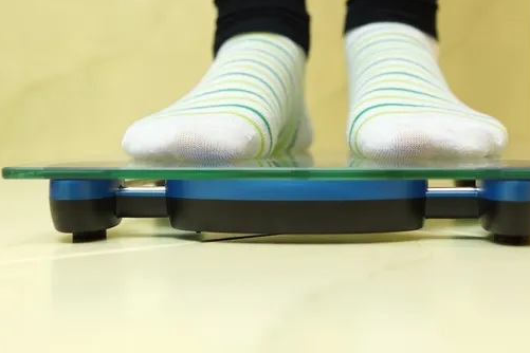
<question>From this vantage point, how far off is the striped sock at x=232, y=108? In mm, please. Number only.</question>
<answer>628</answer>
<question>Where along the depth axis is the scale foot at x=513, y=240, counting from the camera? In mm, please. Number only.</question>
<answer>549</answer>
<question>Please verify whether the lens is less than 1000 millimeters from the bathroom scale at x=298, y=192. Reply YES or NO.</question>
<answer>YES</answer>
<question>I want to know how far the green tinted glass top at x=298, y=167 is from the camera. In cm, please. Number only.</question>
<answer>54.2</answer>
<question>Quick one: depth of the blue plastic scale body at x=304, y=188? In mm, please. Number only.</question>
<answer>546</answer>
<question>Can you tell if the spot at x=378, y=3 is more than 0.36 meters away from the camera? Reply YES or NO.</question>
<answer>YES</answer>
